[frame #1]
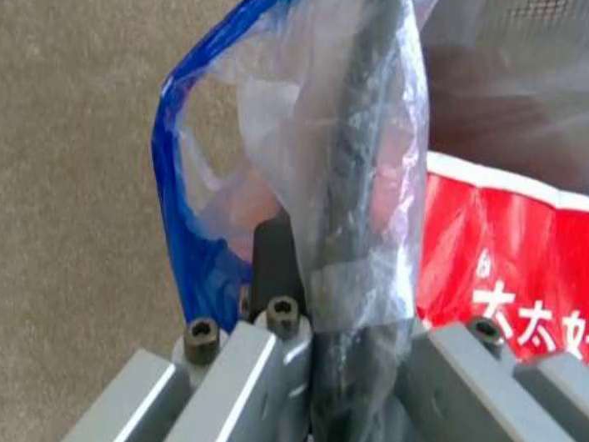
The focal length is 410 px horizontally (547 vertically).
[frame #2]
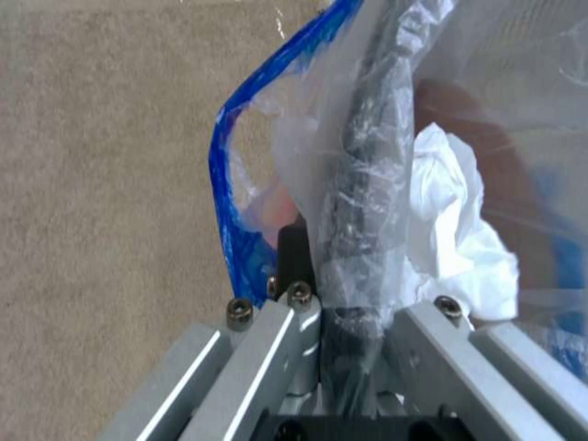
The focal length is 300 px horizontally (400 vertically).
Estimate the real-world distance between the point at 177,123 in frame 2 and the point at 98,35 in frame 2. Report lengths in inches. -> 5.7 inches
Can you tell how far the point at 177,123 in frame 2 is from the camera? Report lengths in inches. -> 17.5 inches
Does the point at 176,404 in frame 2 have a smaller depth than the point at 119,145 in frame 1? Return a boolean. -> True
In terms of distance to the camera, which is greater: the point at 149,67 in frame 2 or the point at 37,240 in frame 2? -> The point at 149,67 in frame 2
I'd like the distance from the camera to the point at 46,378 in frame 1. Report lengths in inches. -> 15.0 inches
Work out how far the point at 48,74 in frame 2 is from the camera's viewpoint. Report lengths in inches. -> 15.9 inches
